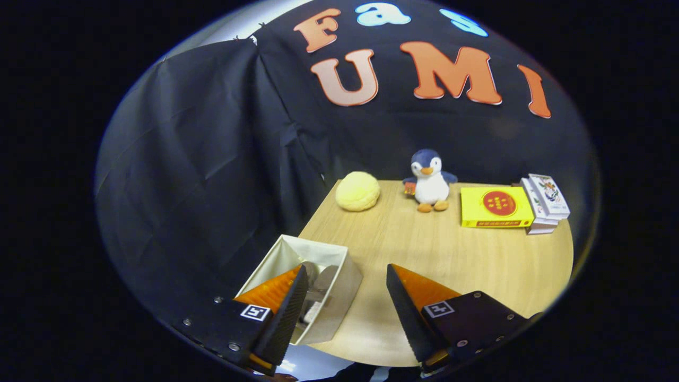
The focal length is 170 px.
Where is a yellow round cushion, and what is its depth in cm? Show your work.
Position in the image: (357, 191)
Edge pixels: (336, 188), (379, 195)
Size in pixels = √((379 − 336)² + (195 − 188)²) = 44 px
Real size ≈ 15.6 cm
Distance = focal length × real size ÷ size in pixels = 170 × 15.6 ÷ 44 = 60.3 cm
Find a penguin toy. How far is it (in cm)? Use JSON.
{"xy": [428, 181], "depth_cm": 51.5}
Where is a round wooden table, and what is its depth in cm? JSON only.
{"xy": [451, 254], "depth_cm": 39.0}
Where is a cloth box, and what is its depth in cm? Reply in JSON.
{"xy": [339, 286], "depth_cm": 28.9}
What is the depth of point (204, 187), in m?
0.57
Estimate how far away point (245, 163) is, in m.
0.74
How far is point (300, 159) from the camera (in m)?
0.98
